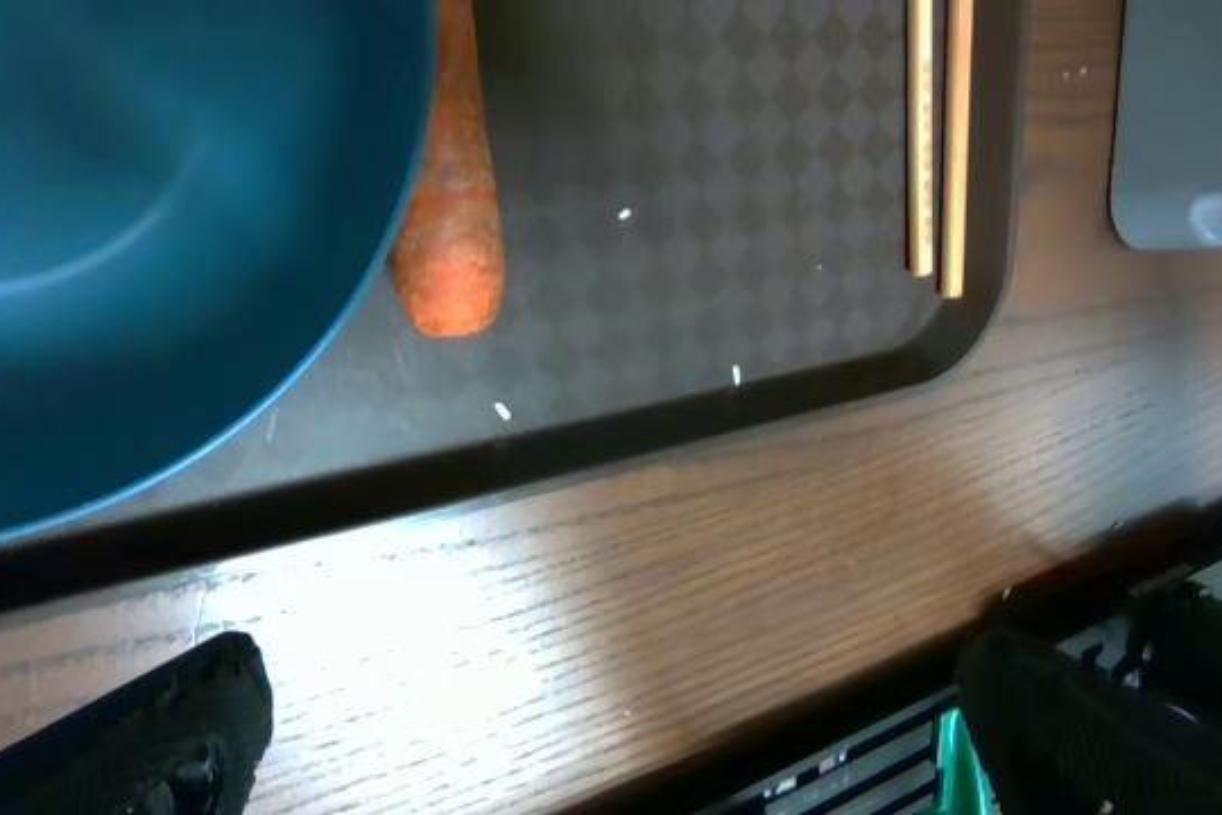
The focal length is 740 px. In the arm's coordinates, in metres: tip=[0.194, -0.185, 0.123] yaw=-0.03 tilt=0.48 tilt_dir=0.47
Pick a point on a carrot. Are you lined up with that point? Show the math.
Carrot: pixel (451, 238)
Going straight down, the gripper lands at: (416, 430)
Gap right in the picture: about 0.005 m
Gap up in the picture: about 0.054 m
Picture right, in the arm's axes = (cos(yaw), sin(yaw)) = (cos(-0.03), sin(-0.03)) = (1.000, -0.030)
Picture up, in the arm's axes = (-sin(yaw), cos(yaw)) = (0.030, 1.000)
Move = gap right * picture right + gap up * picture up = 0.005 * (1.000, -0.030) + 0.054 * (0.030, 1.000) = (0.007, 0.054) m
New position = tip + move = (0.194, -0.185) + (0.007, 0.054) = (0.201, -0.131) m
Distance to move = sqrt(0.007^2 + 0.054^2) = 0.054 m
Lined up (within 0.02 m)? 0.054 >= 0.02, so no
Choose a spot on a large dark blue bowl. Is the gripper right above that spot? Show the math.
Large dark blue bowl: pixel (148, 150)
Going straight down, the gripper lands at: (416, 430)
Gap right in the picture: about -0.058 m
Gap up in the picture: about 0.073 m
Picture right, in the arm's axes = (cos(yaw), sin(yaw)) = (cos(-0.03), sin(-0.03)) = (1.000, -0.030)
Picture up, in the arm's axes = (-sin(yaw), cos(yaw)) = (0.030, 1.000)
Move = gap right * picture right + gap up * picture up = -0.058 * (1.000, -0.030) + 0.073 * (0.030, 1.000) = (-0.056, 0.075) m
New position = tip + move = (0.194, -0.185) + (-0.056, 0.075) = (0.138, -0.110) m
Distance to move = sqrt((-0.056)^2 + 0.075^2) = 0.094 m
Lined up (within 0.02 m)? 0.094 >= 0.02, so no
